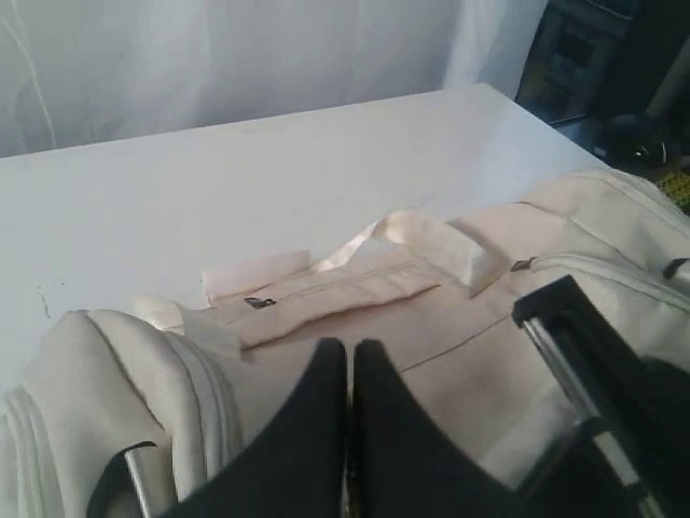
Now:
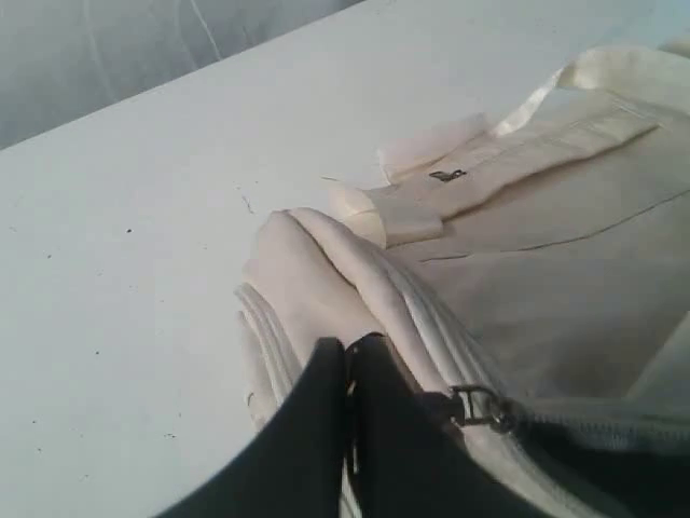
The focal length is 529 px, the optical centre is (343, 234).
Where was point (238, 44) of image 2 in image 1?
[80, 137]
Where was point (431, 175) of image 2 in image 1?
[246, 300]
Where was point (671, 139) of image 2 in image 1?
[448, 298]
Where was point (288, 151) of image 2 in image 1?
[108, 253]
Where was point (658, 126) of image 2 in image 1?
[439, 285]
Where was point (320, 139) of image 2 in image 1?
[146, 246]
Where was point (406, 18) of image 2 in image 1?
[255, 149]
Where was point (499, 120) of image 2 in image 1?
[323, 258]
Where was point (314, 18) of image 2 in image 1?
[166, 130]
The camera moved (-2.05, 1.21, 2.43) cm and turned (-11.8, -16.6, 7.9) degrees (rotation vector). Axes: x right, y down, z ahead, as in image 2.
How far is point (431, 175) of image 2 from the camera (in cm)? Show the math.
Same point in image 1: (246, 300)
Lens distortion: small
With the camera's turn undone = (246, 300) rotated by (11.8, 16.6, -7.9) degrees = (403, 192)
Disparity in x = 403 - 431 = -28 px
Pixels from centre = 403 - 343 = 60 px
Depth = (focal length * move right - pixels from centre * move ahead) / disparity = (529 * (-2.05) - 60 * 2.43) / (-28) = (-1084.45 - 145.8) / (-28) = -1230.25 / (-28) = 43.9 cm
